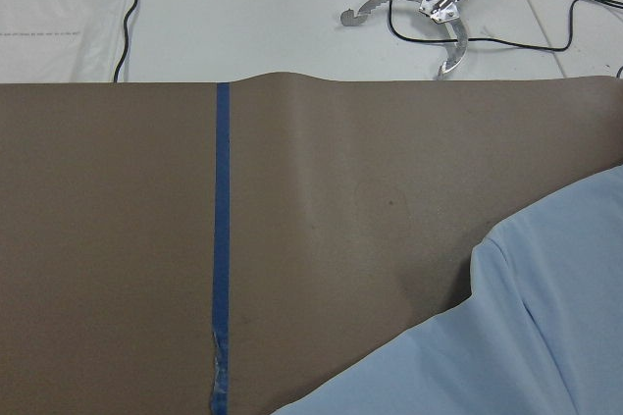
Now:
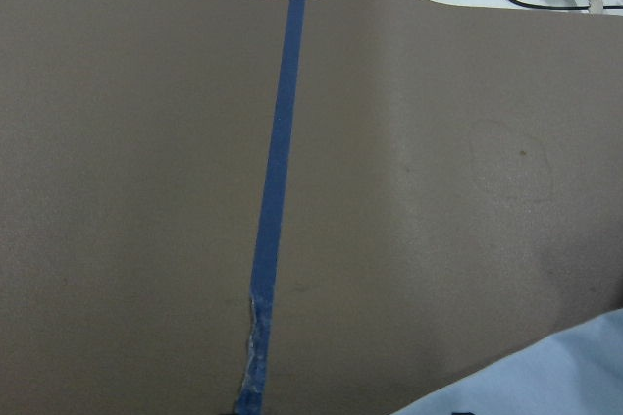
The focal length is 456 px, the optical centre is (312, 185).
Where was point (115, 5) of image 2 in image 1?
[73, 99]
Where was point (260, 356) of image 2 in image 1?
[223, 369]
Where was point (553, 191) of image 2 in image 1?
[410, 231]
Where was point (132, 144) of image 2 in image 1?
[111, 226]
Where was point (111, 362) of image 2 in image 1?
[125, 388]
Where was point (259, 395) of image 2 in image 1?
[225, 394]
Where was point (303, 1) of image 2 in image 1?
[228, 86]
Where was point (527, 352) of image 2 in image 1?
[390, 344]
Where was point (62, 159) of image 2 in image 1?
[58, 243]
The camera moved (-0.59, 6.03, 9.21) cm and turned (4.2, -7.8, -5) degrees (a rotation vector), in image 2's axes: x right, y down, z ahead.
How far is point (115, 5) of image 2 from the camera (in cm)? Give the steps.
Match in image 1: (73, 99)
Lens distortion: small
With the camera's turn undone = (73, 99) rotated by (-4.2, 7.8, 5) degrees = (156, 121)
Parallax in y = 121 - 5 = 116 px
Pixels from centre = 121 - 185 = -64 px
Depth = (focal length * move down - pixels from centre * move ahead) / parallax = (456 * 6.03 - (-64) * 9.21) / 116 = (2749.68 - (-589.44)) / 116 = 3339.12 / 116 = 28.8 cm
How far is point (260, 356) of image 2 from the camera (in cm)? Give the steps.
Match in image 1: (223, 369)
Lens distortion: small
With the camera's turn undone = (223, 369) rotated by (-4.2, 7.8, 5) degrees = (267, 399)
Parallax in y = 399 - 356 = 43 px
Pixels from centre = 399 - 185 = 214 px
Depth = (focal length * move down - pixels from centre * move ahead) / parallax = (456 * 6.03 - 214 * 9.21) / 43 = (2749.68 - 1970.94) / 43 = 778.74 / 43 = 18.1 cm
